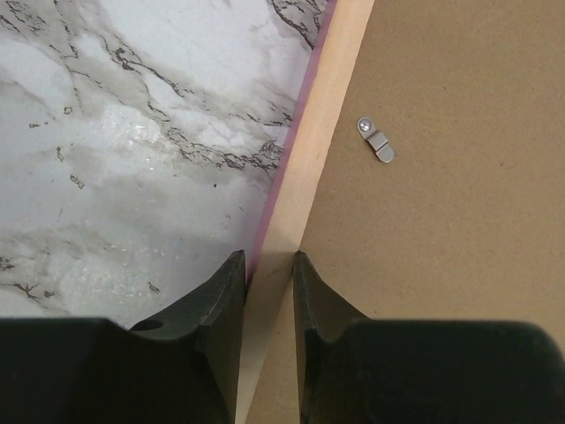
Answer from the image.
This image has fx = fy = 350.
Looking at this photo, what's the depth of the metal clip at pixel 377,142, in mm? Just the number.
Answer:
158
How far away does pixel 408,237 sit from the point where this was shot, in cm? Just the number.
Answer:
16.8
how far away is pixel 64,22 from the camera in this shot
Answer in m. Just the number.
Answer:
0.134
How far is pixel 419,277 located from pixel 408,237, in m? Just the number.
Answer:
0.022
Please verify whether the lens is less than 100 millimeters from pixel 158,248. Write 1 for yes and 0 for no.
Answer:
0
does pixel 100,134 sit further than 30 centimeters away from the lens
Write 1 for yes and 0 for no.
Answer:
0
